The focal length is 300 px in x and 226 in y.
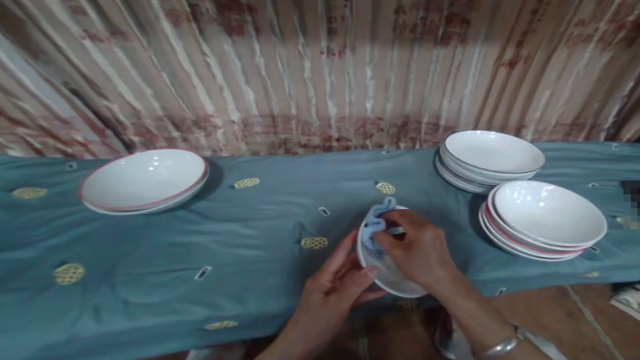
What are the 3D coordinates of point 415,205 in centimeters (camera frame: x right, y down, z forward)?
(16.6, 6.0, 49.4)

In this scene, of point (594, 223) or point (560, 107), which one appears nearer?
point (594, 223)

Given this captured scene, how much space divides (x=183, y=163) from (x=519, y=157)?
1.808ft

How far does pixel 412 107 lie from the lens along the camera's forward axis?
0.989 metres

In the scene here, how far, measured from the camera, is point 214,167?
0.611 metres

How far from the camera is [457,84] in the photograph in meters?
0.890

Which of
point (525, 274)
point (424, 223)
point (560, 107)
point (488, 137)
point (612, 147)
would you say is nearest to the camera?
point (424, 223)

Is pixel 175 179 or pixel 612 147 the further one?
pixel 612 147

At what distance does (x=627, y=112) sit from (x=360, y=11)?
3.373 ft

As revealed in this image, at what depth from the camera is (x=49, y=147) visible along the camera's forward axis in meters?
1.227

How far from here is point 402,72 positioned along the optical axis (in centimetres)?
91.2

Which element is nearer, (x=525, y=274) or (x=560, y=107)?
(x=525, y=274)

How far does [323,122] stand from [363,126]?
147 mm

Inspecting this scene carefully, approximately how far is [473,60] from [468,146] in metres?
0.576

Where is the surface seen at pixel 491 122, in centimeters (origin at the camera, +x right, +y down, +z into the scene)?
(63.3, -28.3, 97.6)

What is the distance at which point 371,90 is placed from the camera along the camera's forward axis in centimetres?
101.2

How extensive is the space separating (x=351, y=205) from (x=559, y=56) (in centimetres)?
98.5

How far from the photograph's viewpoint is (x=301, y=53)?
897 millimetres

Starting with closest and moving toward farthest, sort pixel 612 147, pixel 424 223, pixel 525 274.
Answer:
pixel 424 223 → pixel 525 274 → pixel 612 147

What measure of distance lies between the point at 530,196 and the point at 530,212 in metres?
0.031

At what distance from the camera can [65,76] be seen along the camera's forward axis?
3.247ft

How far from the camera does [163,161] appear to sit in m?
0.535

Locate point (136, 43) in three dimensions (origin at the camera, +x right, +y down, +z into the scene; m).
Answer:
(-0.457, -0.473, 0.895)
